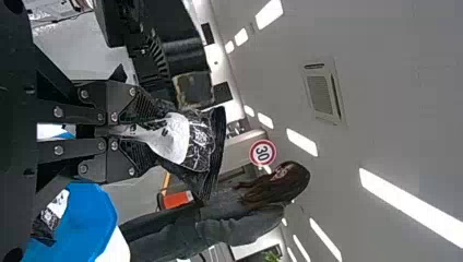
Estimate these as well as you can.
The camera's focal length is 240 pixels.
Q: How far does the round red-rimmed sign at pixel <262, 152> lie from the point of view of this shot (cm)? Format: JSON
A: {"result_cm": 402.2}
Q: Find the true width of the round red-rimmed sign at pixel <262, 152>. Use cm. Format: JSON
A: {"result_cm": 44.3}
